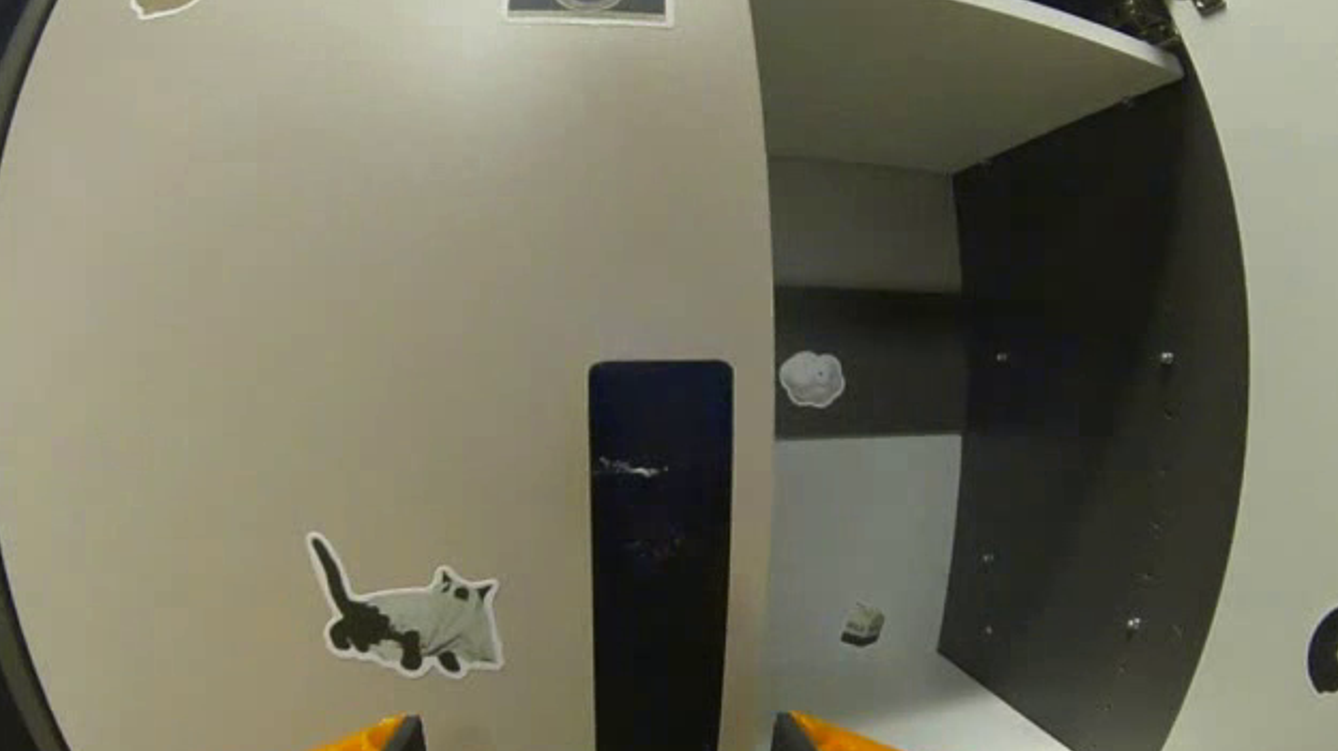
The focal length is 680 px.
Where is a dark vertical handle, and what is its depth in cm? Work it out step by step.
Position in the image: (660, 401)
Opposite edges: (594, 606), (726, 606)
Apparent size = 726 - 594 = 132 px
Real size ≈ 2.8 cm
Distance from the camera = focal length * real size / apparent size = 680 * 2.8 / 132 = 14.4 cm
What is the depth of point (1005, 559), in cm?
40.5
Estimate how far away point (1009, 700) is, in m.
0.378
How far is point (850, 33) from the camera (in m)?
0.239
